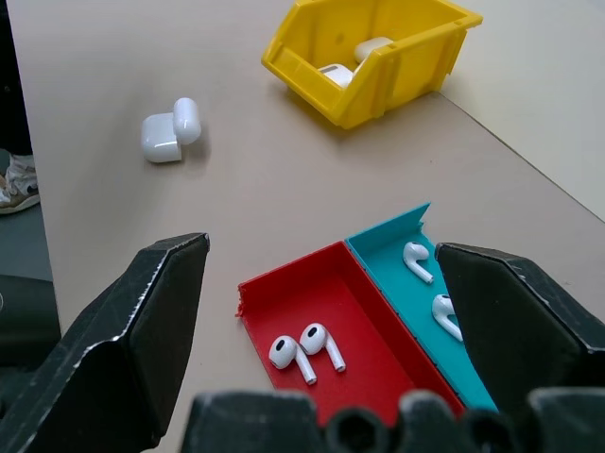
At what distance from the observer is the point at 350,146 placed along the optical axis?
1.097 feet

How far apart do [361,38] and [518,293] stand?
0.406 m

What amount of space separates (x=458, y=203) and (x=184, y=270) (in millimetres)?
264

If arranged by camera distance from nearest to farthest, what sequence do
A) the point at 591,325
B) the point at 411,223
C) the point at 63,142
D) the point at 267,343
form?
the point at 591,325 < the point at 267,343 < the point at 411,223 < the point at 63,142

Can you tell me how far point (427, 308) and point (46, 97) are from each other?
40.2 centimetres

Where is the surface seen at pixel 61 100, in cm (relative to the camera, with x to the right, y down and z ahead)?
(-23.4, -12.5, 36.6)

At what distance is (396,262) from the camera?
0.257m

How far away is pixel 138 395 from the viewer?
0.203 feet

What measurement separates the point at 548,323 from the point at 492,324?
0.049 feet

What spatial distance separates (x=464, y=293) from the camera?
89 millimetres

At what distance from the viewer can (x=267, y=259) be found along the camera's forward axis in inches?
10.07

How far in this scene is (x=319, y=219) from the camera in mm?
281

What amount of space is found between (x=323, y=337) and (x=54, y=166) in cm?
26.1

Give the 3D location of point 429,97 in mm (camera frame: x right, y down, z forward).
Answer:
(138, -135, 390)

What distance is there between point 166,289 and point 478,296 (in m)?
0.066

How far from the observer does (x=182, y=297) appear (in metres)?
0.078

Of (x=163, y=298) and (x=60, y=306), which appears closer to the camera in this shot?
(x=163, y=298)

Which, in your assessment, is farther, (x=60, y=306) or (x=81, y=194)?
(x=81, y=194)

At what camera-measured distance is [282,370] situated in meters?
0.208

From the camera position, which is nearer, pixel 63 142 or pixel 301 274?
pixel 301 274

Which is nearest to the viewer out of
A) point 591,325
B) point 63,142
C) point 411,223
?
point 591,325

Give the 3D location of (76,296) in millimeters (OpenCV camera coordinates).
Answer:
(-139, 44, 232)

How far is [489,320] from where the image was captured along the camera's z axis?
78 millimetres
